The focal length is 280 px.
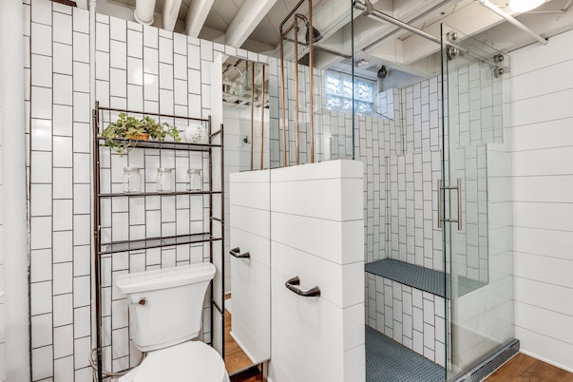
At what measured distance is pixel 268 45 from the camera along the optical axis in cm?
242

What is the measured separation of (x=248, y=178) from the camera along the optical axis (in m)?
1.89

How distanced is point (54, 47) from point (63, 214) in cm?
88

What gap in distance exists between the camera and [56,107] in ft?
4.79

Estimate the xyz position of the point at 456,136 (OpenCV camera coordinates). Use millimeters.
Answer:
(1061, -342, 1731)

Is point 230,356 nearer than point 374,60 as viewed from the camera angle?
Yes

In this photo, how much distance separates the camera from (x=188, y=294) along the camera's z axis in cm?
158

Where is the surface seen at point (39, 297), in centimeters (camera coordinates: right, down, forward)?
(-126, 55, 144)

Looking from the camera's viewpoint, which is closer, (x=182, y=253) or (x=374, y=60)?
(x=182, y=253)

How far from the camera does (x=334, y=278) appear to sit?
3.88ft

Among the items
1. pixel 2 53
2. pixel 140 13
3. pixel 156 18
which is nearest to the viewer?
pixel 2 53

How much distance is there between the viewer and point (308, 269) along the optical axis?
1363 millimetres

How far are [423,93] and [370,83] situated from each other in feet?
1.86

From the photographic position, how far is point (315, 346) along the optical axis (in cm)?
132

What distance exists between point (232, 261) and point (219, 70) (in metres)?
1.31

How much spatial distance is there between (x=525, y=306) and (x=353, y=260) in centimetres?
179

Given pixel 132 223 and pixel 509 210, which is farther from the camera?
pixel 509 210

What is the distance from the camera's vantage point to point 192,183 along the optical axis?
1.70 metres

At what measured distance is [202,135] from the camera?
5.57 feet

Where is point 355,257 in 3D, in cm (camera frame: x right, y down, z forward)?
(30, 28, 119)

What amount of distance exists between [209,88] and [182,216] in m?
0.86

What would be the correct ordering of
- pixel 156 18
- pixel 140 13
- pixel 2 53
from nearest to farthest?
pixel 2 53 → pixel 140 13 → pixel 156 18

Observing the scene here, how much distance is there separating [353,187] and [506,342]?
196 centimetres
